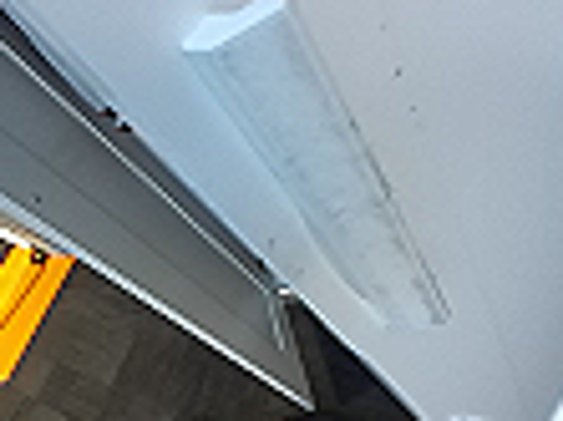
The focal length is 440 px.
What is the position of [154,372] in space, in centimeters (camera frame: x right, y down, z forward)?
(-42.1, 54.1, 142.6)

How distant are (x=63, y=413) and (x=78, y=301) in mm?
463

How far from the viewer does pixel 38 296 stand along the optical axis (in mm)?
1910

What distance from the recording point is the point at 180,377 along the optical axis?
54.02 inches

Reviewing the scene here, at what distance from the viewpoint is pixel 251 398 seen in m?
1.24

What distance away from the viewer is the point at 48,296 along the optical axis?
188.0cm

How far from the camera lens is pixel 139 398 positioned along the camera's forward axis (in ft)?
4.57

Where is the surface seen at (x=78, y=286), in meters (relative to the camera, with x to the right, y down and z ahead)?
(-0.879, 0.330, 1.842)

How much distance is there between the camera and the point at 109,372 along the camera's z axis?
1.51 meters

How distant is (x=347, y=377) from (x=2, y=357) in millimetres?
1517

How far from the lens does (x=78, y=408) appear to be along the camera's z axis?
147.2cm

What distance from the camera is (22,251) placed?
7.113 ft

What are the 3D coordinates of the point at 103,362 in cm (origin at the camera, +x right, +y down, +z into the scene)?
(-64.3, 55.3, 153.9)

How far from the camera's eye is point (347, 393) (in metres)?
1.14
